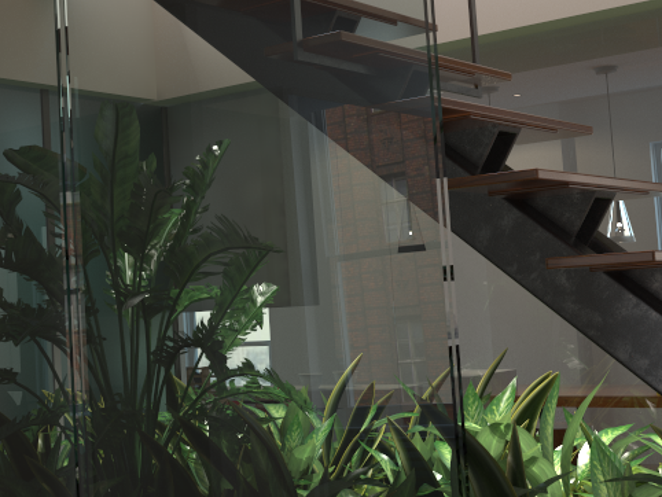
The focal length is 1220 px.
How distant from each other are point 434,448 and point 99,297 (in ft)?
2.74

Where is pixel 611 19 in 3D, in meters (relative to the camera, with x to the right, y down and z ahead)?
(1.01, -0.83, 4.54)

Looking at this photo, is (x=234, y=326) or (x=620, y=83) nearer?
(x=234, y=326)

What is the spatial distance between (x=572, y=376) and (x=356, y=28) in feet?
8.87

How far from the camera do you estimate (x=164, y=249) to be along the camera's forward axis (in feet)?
8.07

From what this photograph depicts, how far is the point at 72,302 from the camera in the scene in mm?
2612

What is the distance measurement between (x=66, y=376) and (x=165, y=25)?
79 cm

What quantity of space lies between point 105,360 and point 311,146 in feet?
2.23

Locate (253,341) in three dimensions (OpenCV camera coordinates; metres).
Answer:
(-0.15, 0.18, 2.33)

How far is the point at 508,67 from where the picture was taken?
4761 mm

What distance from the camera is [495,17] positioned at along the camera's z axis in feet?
15.2

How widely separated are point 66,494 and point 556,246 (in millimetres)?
1163

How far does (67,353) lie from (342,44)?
93cm

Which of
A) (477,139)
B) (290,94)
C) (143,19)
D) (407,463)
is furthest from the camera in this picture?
(477,139)

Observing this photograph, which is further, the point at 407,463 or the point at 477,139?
the point at 477,139

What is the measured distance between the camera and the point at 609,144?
454 cm

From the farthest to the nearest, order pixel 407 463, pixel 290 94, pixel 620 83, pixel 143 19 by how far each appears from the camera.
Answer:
pixel 620 83 > pixel 143 19 > pixel 290 94 > pixel 407 463

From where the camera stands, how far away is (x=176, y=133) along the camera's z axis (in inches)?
96.2

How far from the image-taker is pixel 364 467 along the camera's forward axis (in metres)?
2.19

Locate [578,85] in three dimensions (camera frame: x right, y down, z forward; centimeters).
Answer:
(91, -60, 461)

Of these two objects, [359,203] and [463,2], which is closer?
[359,203]

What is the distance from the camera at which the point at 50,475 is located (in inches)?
104

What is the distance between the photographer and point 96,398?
2568 mm
